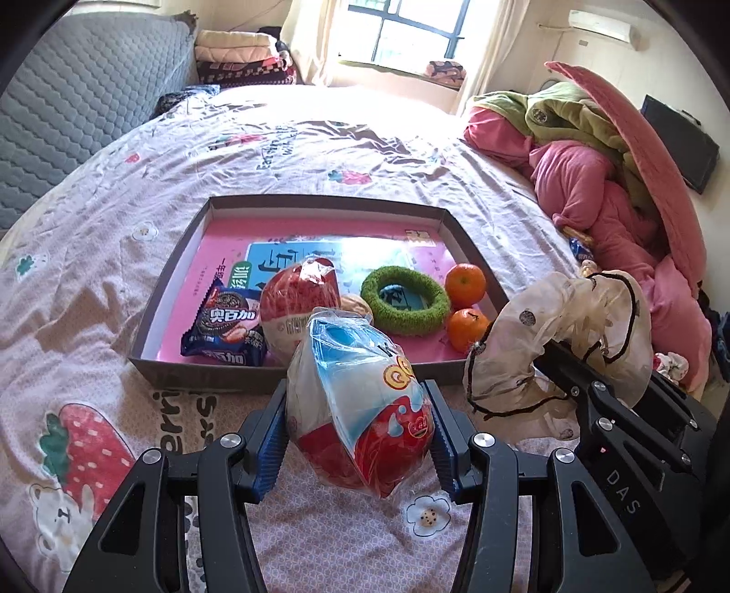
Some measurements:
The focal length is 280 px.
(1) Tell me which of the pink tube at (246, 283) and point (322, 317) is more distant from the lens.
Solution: I don't see the pink tube anywhere in the frame.
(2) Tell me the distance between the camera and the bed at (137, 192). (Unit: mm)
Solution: Roughly 296 millimeters.
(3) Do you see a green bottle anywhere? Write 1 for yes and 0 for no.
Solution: 0
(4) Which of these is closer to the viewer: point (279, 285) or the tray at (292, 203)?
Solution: point (279, 285)
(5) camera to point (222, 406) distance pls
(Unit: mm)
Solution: Roughly 164 millimeters.
